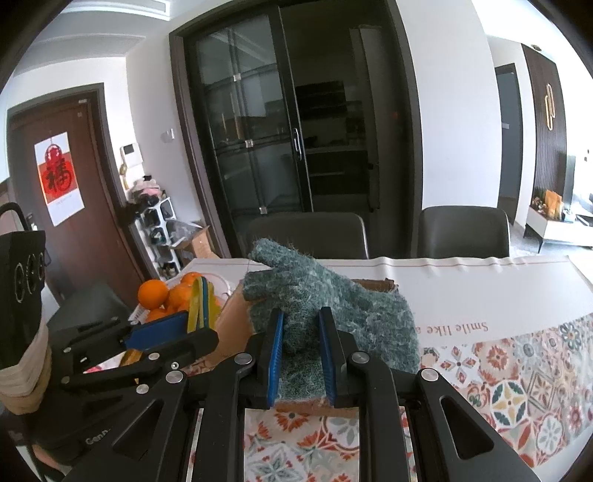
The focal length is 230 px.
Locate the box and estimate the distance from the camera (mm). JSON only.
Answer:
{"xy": [233, 318], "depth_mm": 318}

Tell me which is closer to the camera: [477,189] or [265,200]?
[477,189]

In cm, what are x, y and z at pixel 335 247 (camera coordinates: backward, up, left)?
(-64.1, 2.4, -10.1)

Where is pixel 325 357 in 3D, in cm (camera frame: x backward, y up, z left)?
(-8.4, -4.0, -1.0)

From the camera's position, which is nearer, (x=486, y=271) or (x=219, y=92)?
(x=486, y=271)

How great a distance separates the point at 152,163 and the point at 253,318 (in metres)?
2.011

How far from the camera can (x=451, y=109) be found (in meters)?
0.893

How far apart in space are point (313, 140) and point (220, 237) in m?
1.058

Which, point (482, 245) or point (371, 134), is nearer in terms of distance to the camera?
point (482, 245)

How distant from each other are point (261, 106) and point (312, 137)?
42.3cm

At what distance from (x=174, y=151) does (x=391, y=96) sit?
1589 millimetres

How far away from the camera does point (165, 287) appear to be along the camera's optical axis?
482mm

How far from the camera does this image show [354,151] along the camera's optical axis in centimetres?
143.9

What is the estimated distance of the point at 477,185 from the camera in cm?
107.3

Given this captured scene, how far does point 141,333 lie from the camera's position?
0.125 m

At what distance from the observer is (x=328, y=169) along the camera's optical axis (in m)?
1.570

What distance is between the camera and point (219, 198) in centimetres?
167.3

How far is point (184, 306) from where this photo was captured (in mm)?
368

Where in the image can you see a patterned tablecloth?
(519, 374)

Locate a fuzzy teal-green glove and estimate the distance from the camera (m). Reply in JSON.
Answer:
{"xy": [319, 293], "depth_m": 0.127}
